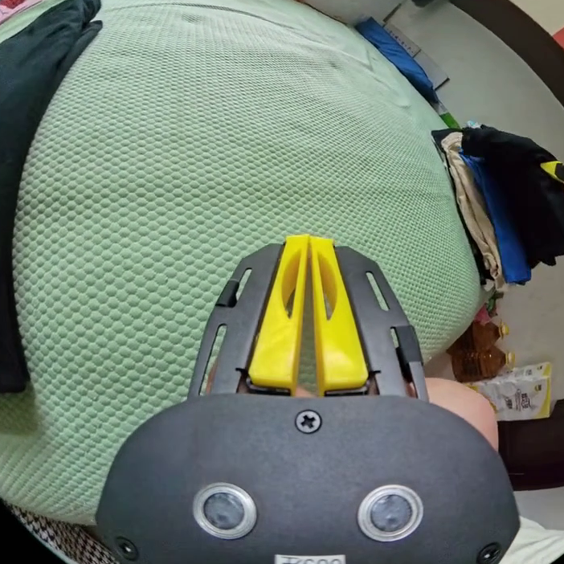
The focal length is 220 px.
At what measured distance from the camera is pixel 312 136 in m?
0.243

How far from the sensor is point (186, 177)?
0.545ft

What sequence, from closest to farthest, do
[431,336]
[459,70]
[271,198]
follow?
1. [271,198]
2. [431,336]
3. [459,70]

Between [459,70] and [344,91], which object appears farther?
[459,70]

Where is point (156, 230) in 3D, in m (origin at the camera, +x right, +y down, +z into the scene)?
(-0.093, -0.034, 0.150)

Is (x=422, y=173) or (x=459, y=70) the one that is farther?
(x=459, y=70)

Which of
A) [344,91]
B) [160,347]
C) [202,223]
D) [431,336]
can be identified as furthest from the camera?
[344,91]

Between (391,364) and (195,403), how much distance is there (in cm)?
6.1

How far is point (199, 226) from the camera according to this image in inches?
6.51

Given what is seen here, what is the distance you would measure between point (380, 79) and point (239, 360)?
849mm

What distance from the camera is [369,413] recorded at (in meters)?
0.051

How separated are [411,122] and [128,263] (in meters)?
0.672

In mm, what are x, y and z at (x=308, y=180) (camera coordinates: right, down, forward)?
(26, -106, 219)

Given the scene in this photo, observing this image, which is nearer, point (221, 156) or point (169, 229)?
point (169, 229)

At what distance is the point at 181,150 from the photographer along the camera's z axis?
0.549ft

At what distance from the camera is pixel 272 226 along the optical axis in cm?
18.9

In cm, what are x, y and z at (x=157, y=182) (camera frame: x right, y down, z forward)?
(-10.1, -7.5, 15.5)

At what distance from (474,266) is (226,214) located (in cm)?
48.6

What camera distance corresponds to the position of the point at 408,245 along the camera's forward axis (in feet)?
0.855

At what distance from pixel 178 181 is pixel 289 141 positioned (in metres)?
0.135

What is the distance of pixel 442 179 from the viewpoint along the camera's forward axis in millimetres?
395

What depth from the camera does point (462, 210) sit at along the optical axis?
390 mm

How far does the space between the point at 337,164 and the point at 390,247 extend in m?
0.122
